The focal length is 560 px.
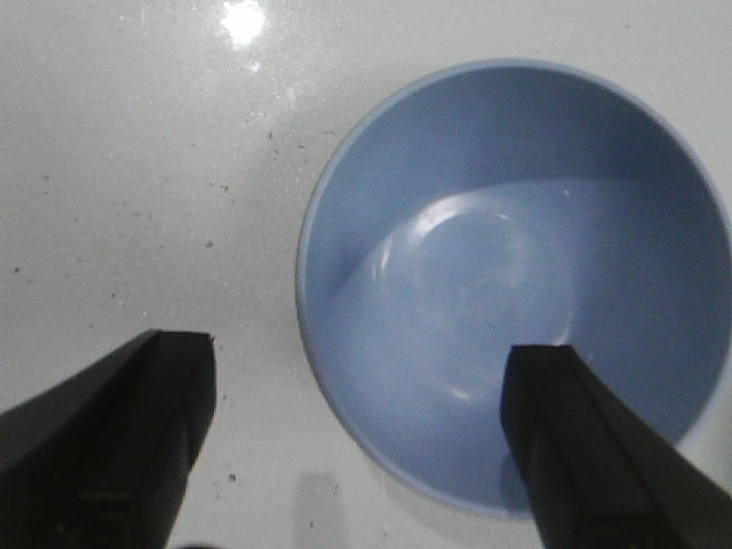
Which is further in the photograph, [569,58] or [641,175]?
[569,58]

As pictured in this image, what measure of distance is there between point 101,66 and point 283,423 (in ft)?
0.532

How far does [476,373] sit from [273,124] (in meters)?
0.130

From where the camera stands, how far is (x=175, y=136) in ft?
0.752

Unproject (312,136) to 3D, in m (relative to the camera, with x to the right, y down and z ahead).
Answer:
(-0.022, -0.046, 0.231)

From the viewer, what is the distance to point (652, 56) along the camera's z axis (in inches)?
9.37

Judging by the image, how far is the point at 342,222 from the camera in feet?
0.641

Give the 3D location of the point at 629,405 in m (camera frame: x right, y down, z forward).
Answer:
(0.087, 0.052, 0.188)

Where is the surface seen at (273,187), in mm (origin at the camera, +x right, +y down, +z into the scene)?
(-38, -25, 228)

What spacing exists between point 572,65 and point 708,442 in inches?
6.35

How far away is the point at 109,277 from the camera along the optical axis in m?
0.223

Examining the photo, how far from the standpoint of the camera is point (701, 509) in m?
0.069

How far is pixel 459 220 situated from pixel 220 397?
11.8 cm

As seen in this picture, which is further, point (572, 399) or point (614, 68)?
point (614, 68)

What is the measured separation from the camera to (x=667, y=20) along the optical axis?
0.788 ft

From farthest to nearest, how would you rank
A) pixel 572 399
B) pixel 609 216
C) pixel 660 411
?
pixel 609 216
pixel 660 411
pixel 572 399

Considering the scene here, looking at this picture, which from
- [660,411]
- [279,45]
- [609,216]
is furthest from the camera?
[279,45]

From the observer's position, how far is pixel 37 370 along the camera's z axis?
218mm

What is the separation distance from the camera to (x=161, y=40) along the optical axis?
0.234m

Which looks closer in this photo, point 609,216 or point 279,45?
point 609,216

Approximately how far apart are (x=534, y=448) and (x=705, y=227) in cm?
12.6

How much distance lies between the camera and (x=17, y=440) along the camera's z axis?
0.237ft

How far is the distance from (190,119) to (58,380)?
0.375 feet
